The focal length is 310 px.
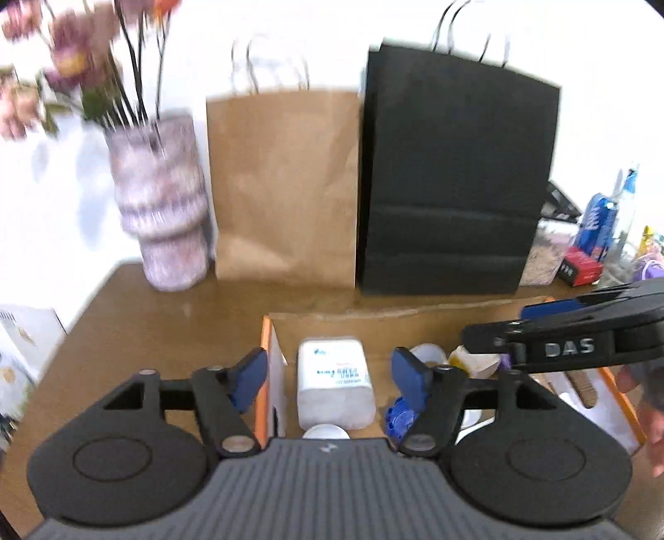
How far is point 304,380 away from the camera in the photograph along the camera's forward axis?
25.3cm

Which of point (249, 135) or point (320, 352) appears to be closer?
point (320, 352)

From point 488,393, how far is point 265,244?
377 mm

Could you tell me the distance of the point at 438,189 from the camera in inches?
13.70

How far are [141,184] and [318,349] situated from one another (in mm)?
281

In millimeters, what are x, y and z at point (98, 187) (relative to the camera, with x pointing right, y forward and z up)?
(-414, 422, 161)

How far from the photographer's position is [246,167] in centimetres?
38.0

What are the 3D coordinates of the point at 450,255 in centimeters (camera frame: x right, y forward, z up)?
(16.2, 39.6, 2.9)

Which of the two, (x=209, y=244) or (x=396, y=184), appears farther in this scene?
(x=209, y=244)

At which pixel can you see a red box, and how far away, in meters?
(581,266), 0.430 meters

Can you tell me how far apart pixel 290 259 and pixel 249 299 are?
0.078 metres

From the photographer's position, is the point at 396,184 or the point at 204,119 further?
the point at 204,119

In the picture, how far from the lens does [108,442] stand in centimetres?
4.9

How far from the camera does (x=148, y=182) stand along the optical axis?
314 mm

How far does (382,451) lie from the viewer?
57 millimetres

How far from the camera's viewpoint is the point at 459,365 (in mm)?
288

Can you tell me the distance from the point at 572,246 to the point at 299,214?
56.9cm

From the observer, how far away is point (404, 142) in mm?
319
